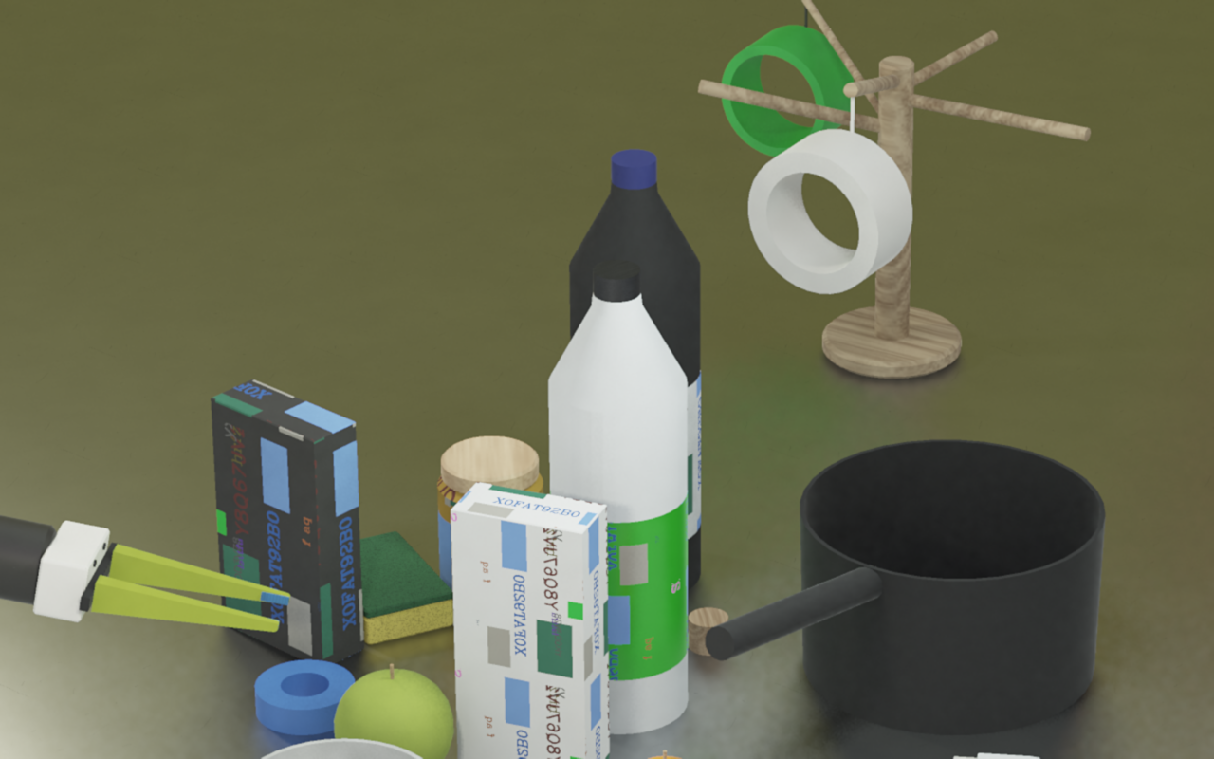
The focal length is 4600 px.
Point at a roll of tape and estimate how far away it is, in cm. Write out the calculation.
Pixel: (301, 696)
Endpoints: (255, 697), (340, 697)
Size in the image = 340 - 255 = 85 px
True size ≈ 5.6 cm
Distance from the camera = focal length · true size / size in the image = 4600 · 5.6 / 85 = 303.1 cm
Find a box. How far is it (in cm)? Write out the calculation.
Pixel: (530, 625)
Endpoints: (455, 621), (607, 619)
Size in the image = √((607 - 455)² + (621 - 619)²) = 152 px
True size ≈ 9.7 cm
Distance from the camera = focal length · true size / size in the image = 4600 · 9.7 / 152 = 293.6 cm
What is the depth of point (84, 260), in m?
3.657
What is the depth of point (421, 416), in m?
3.402
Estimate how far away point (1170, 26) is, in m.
4.085
